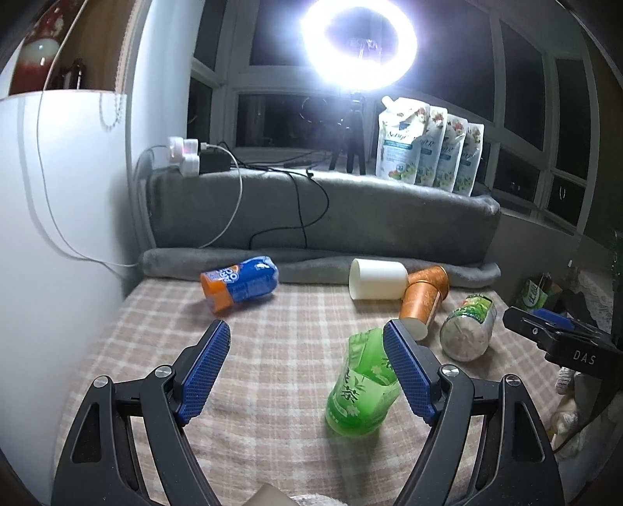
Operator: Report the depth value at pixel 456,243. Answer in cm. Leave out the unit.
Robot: 49.0
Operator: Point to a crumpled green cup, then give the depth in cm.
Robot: 360,389, 16.1 cm
